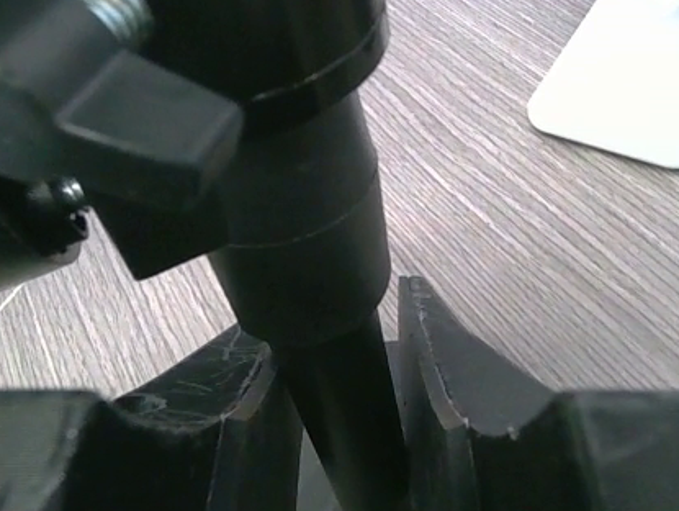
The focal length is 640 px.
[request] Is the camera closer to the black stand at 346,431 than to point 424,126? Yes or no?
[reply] Yes.
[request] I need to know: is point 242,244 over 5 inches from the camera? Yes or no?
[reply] No.
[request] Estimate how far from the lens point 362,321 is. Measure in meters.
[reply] 0.090 meters.
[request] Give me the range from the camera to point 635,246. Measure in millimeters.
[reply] 207 millimeters.
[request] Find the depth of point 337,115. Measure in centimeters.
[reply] 6.4 centimeters.
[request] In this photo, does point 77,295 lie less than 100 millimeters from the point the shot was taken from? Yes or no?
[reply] No.
